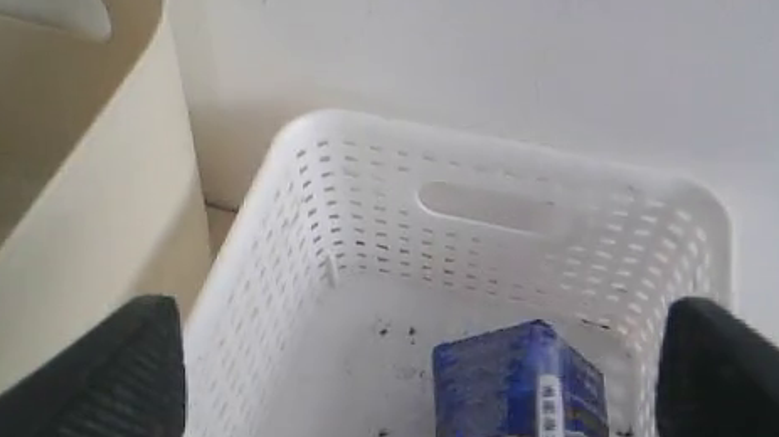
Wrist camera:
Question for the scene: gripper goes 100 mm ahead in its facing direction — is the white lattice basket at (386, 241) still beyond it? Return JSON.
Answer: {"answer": true}
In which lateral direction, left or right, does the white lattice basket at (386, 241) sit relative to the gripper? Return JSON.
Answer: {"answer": "left"}
